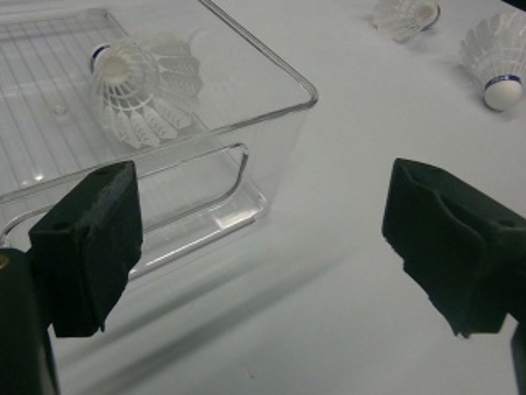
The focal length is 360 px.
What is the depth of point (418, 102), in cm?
30.6
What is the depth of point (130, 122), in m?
0.220
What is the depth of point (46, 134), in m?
0.212
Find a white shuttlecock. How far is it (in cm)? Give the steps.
Pixel: (498, 45)
Edges: (461, 43), (524, 65)
Size in the image = sqrt((524 - 461)^2 + (65 - 43)^2) = 67 px
Real size: about 5.7 cm
Depth = focal length * real size / size in the image = 360 * 5.7 / 67 = 30.6 cm
